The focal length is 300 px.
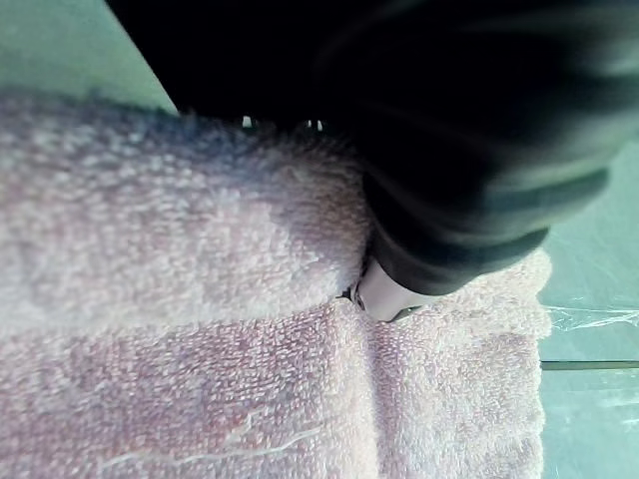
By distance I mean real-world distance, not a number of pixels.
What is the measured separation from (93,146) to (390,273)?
81 millimetres

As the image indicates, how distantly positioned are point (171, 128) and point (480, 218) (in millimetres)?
74

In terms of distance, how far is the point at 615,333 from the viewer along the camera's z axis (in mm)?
230

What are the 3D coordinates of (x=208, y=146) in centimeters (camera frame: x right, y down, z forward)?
(-3.1, -2.8, 7.9)

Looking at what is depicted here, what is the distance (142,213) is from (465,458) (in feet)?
0.461

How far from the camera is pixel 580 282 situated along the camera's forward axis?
228mm

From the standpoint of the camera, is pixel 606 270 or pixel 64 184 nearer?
pixel 64 184

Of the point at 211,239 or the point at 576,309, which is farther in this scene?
the point at 576,309

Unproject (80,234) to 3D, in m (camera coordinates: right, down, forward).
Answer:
(-0.068, -0.005, 0.084)

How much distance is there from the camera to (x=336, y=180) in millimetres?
89

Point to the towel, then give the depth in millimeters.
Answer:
(201,348), 87 millimeters

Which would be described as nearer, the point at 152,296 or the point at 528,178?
the point at 528,178

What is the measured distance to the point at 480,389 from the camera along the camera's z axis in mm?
121

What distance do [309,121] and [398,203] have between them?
0.111 feet

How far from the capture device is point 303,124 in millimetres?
83

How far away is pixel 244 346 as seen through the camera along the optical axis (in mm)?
88

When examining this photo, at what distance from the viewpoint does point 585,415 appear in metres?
0.210

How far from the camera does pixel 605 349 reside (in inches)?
8.86
